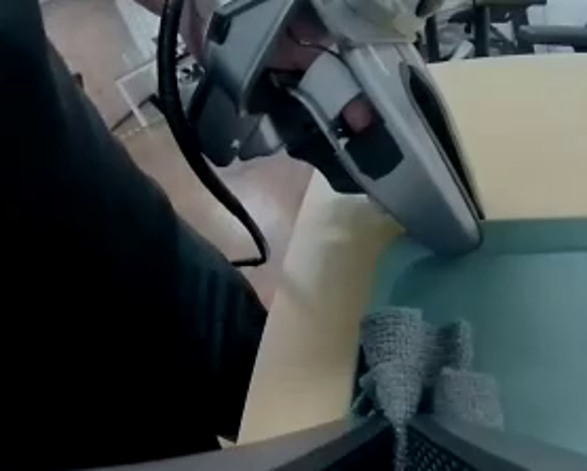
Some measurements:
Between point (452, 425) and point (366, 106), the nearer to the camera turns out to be point (452, 425).
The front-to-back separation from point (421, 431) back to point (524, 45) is 391 mm.
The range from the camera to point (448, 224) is 120 mm.
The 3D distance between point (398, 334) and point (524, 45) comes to 689 mm.
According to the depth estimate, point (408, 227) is 128 mm from the camera.
